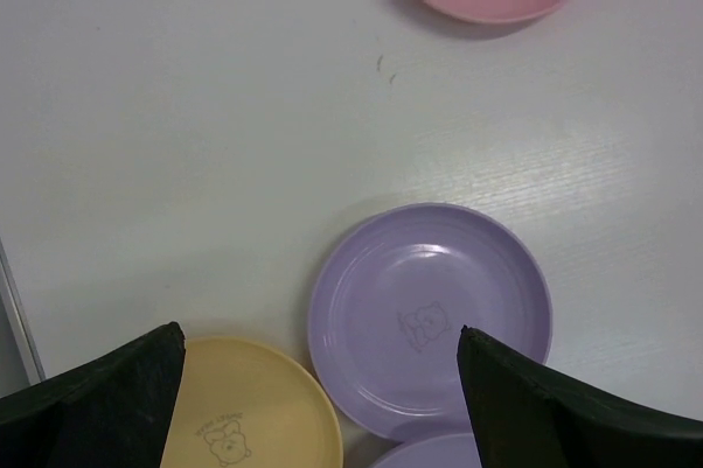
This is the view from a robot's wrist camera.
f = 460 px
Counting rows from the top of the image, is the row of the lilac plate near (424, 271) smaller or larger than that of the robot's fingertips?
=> smaller
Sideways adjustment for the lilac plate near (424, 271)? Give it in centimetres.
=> right by 7.5 centimetres
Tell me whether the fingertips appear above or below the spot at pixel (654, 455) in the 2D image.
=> above
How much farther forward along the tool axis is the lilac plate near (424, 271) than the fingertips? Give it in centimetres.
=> 17.1 centimetres
